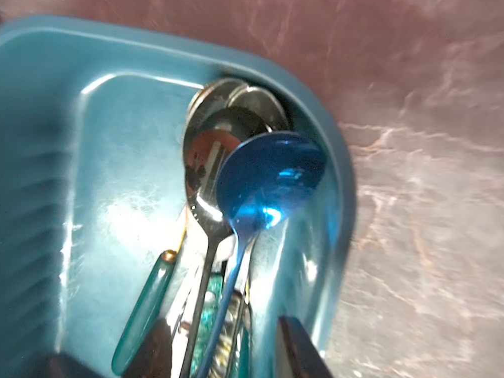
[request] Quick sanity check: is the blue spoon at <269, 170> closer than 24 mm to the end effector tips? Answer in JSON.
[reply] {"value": false}
